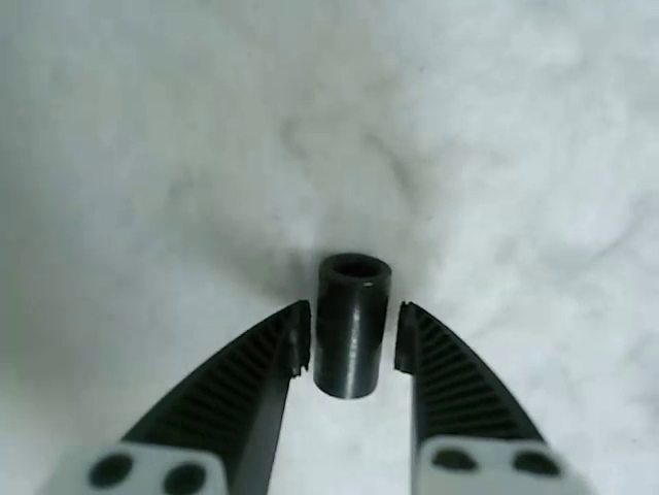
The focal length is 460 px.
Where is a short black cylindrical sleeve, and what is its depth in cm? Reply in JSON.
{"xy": [352, 299], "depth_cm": 12.5}
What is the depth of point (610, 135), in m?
0.112
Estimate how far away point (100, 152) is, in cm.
12.0
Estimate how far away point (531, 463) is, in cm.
7.8
